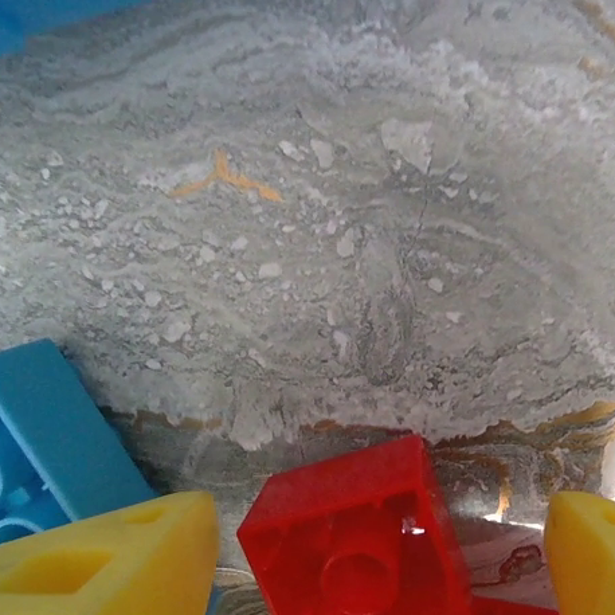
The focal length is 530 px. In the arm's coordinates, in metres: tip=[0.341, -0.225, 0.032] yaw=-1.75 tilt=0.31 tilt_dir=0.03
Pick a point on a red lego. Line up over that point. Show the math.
Red lego: at (355, 539)
Going straight down, the gripper lands at: (380, 521)
Error right in the image ≈ -0.004 m
Error up in the image ≈ 0.000 m
Image right, in the arm's axes = (cos(yaw), sin(yaw)) = (cos(-1.75), sin(-1.75)) = (-0.178, -0.984)
Image up, in the arm's axes = (-sin(yaw), cos(yaw)) = (0.984, -0.178)
Move = error right × image right + error up × image up = -0.004 × (-0.178, -0.984) + 0.000 × (0.984, -0.178) = (0.001, 0.004) m
Target = tip + move = (0.341, -0.225) + (0.001, 0.004) = (0.342, -0.221) m
Length of the move = √(0.001² + 0.004²) = 0.004 m
Lined up to begin with (within 0.02 m)? 0.004 < 0.02, so yes
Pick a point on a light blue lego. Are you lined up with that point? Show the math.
Light blue lego: at (4, 435)
Going straight down, the gripper lands at: (380, 521)
Error right in the image ≈ -0.063 m
Error up in the image ≈ 0.017 m
Image right, in the arm's axes = (cos(yaw), sin(yaw)) = (cos(-1.75), sin(-1.75)) = (-0.178, -0.984)
Image up, in the arm's axes = (-sin(yaw), cos(yaw)) = (0.984, -0.178)
Move = error right × image right + error up × image up = -0.063 × (-0.178, -0.984) + 0.017 × (0.984, -0.178) = (0.028, 0.059) m
Target = tip + move = (0.341, -0.225) + (0.028, 0.059) = (0.369, -0.166) m
Length of the move = √(0.028² + 0.059²) = 0.065 m
Lined up (within 0.02 m)? 0.065 ≥ 0.02, so no
